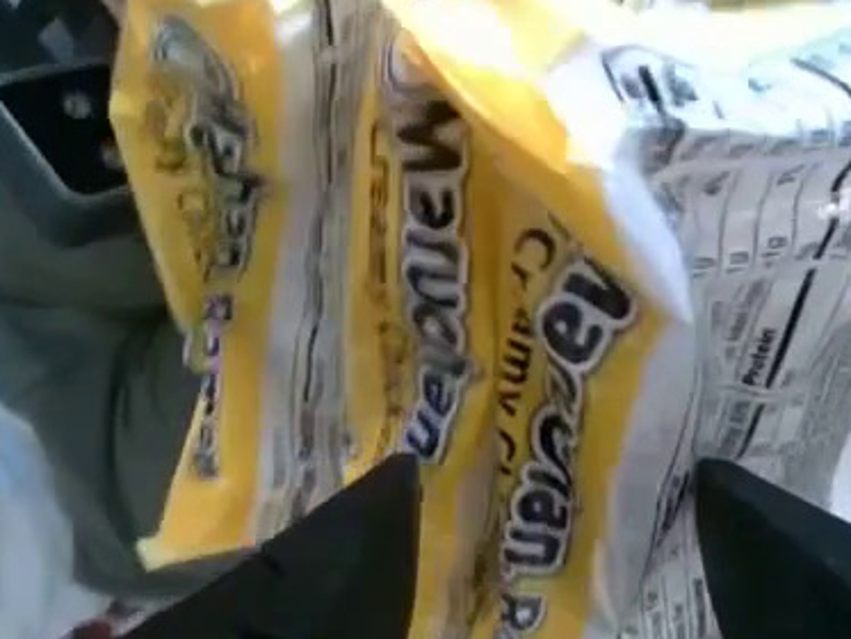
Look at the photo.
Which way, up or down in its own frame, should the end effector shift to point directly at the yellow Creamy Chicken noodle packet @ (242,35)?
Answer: To aim directly at the yellow Creamy Chicken noodle packet @ (242,35), the end effector must shift, in its own frame, up.
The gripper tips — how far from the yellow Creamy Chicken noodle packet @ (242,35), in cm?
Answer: About 7.8 cm from the yellow Creamy Chicken noodle packet @ (242,35).
